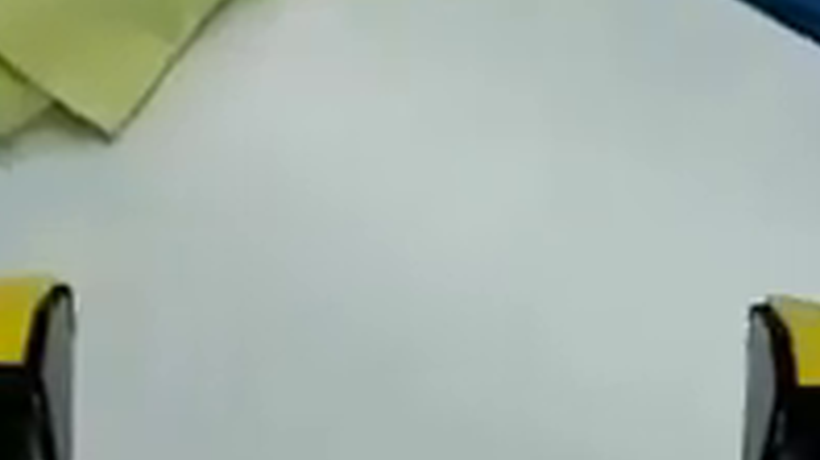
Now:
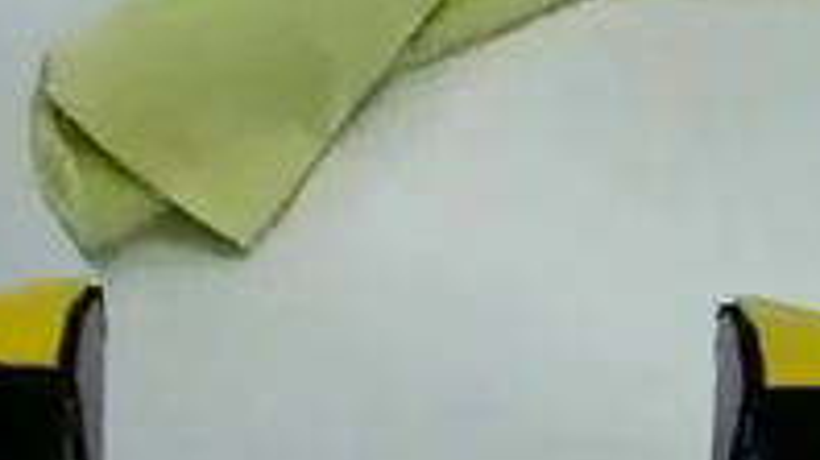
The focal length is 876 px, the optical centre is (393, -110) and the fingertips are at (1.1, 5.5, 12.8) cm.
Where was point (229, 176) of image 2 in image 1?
[101, 75]
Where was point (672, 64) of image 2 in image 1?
out of view
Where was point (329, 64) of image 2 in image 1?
out of view
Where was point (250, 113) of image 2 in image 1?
[118, 26]
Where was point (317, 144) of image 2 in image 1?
[171, 49]
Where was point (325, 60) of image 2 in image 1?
out of view
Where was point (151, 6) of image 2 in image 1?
out of view
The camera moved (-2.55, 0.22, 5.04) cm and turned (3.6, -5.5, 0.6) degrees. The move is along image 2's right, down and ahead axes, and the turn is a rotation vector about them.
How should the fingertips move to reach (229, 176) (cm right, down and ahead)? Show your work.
In image 1: (101, 75)
Lens distortion: large, but it mostly cancels out here
With the camera's turn undone = (101, 75) rotated by (-3.6, 5.5, -0.6) degrees = (190, 130)
Shift in y = 130 - 176 = -46 px
Pixels from centre = 130 - (-110) = 240 px
Depth = (focal length × move down - pixels from centre × move ahead) / shift = (876 × 0.22 - 240 × 5.04) / (-46) = (192.72 - 1209.6) / (-46) = -1016.88 / (-46) = 22.1 cm
Right of the camera ≈ -4.4 cm
Down from the camera ≈ 7.6 cm
From the fingertips = (right, down, depth) - fingertips = (-4.4, 7.6, 22.1) - (1.1, 5.5, 12.8) = (-5.5, 2.1, 9.3) cm
Is that point where the fingertips would close? no
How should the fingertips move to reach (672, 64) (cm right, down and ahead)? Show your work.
In image 1: out of view, so can't triangulate
Estimated depth ≈ 21.6 cm
Right of the camera ≈ 7.2 cm
Down from the camera ≈ 4.5 cm
From the fingertips = (right, down, depth) - fingertips = (7.2, 4.5, 21.6) - (1.1, 5.5, 12.8) = (6.1, -1.0, 8.8) cm
Is that point where the fingertips would close? no
